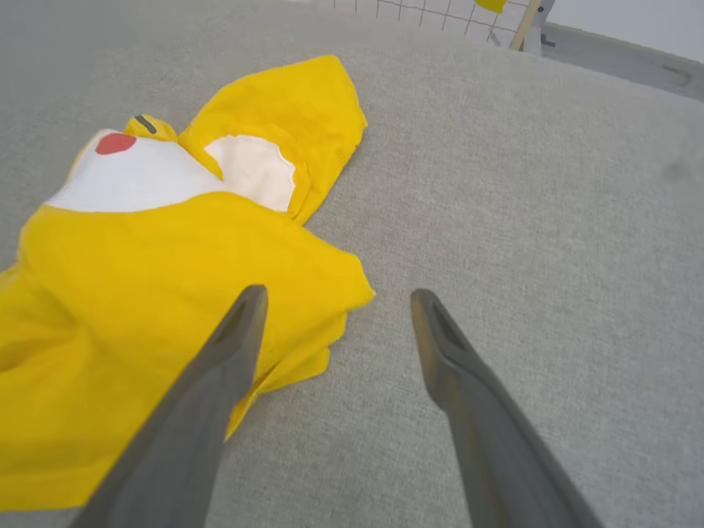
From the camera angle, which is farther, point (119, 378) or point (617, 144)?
point (617, 144)

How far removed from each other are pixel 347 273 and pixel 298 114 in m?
0.119

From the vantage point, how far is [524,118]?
28.2 cm

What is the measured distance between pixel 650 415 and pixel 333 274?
0.184m

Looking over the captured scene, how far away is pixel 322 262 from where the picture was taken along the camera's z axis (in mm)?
158

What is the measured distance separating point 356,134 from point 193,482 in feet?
0.704

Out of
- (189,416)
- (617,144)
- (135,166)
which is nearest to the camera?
(189,416)

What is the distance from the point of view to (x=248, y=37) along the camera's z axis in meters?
0.299

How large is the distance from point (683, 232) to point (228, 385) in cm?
30.6

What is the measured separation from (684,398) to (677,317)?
4.7cm

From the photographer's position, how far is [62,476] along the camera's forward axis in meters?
0.135

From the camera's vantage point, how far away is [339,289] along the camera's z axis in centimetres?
15.9

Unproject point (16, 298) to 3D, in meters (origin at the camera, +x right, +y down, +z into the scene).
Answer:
(-0.131, 0.013, 0.129)

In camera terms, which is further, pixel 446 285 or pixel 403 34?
pixel 403 34

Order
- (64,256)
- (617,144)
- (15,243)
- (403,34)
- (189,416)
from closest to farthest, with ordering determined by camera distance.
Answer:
1. (189,416)
2. (64,256)
3. (15,243)
4. (617,144)
5. (403,34)

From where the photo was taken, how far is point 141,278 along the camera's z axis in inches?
5.38

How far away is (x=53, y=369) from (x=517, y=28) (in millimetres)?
913

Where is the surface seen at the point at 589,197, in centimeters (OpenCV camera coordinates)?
(16.0, -4.5, 25.3)

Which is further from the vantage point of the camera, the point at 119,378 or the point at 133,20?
the point at 133,20

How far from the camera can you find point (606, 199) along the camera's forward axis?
254 millimetres

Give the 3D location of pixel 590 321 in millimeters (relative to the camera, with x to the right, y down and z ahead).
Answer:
(135, 33, 213)

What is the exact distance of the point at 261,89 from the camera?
21.4cm

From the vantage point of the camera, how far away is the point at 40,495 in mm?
132
